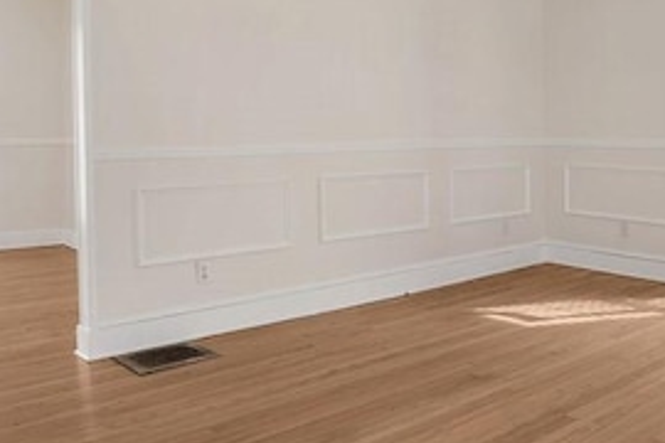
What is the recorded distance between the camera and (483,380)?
3.50 metres

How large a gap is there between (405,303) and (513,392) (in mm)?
1740

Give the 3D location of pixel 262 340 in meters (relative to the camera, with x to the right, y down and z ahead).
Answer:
(-0.35, 0.63, 4.31)

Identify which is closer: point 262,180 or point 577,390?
point 577,390

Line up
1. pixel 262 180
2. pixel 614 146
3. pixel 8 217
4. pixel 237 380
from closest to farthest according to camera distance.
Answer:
pixel 237 380 → pixel 262 180 → pixel 614 146 → pixel 8 217

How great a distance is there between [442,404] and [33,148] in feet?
20.0

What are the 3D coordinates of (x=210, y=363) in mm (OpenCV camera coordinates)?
(-573, 683, 3969)

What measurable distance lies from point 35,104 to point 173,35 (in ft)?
14.5

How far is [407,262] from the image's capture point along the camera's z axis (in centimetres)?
531

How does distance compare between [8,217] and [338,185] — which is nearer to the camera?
[338,185]

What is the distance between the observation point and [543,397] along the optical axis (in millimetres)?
3243

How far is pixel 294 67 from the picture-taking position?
4.62 meters

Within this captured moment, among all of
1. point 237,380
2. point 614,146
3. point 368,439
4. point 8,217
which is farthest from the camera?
point 8,217

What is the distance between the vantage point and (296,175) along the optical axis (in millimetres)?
4717

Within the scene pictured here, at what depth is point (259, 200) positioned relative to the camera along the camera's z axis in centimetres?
458

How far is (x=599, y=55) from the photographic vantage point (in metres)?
5.52

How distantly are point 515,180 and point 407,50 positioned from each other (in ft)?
5.02

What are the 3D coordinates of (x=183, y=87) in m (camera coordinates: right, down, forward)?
(-0.80, -0.76, 4.23)

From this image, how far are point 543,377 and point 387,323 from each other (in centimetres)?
126

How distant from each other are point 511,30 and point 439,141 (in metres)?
1.21

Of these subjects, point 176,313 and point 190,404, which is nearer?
point 190,404

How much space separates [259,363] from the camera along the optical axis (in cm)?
393

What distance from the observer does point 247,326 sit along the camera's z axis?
4570 mm
